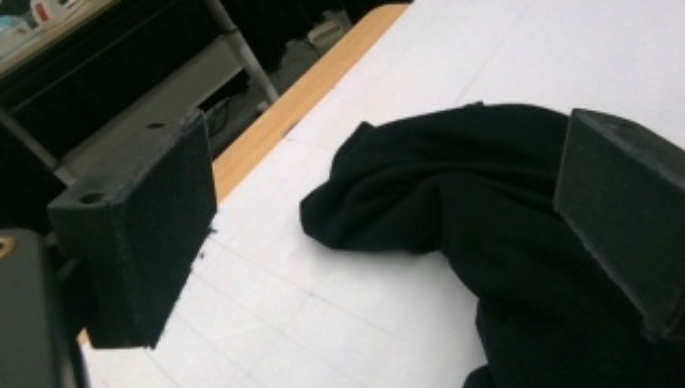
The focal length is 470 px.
Taking depth into account, the spot at column 495, row 40 and the black cloth near column 477, row 178 are 0.239 metres apart.
The additional distance from the camera to the spot at column 495, row 40, beyond the spot at column 438, row 324, is 0.167 metres.
Of the two, the spot at column 545, row 63 and the black cloth near column 477, row 178, the one nearest the camera is the black cloth near column 477, row 178.
The depth offset of the spot at column 16, row 74 relative to the spot at column 445, row 148 is 0.628 metres.
